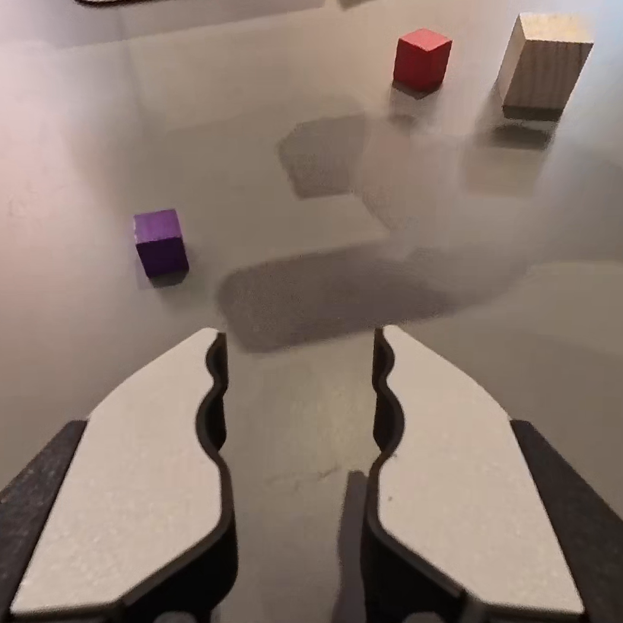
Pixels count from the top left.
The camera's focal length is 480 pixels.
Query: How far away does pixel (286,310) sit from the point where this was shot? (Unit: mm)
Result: About 214 millimeters.
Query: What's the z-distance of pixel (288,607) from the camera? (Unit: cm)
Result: About 13.7 centimeters.
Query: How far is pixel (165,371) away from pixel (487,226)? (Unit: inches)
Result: About 7.9 inches.
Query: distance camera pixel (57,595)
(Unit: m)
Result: About 0.058 meters.
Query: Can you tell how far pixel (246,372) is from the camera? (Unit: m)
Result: About 0.193 meters.
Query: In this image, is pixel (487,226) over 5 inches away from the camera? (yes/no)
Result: Yes.
